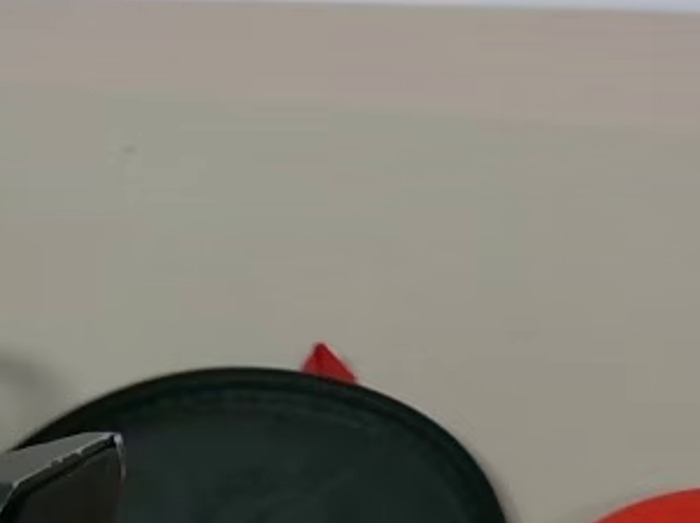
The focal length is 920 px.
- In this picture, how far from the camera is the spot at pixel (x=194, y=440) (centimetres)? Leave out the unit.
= 28.6
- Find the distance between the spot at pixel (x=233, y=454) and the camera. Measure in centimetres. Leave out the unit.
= 28.1
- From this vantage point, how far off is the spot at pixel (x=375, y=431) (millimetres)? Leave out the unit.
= 283
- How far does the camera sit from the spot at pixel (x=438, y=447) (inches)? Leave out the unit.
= 10.8
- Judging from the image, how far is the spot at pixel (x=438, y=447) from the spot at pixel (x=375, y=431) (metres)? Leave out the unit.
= 0.021
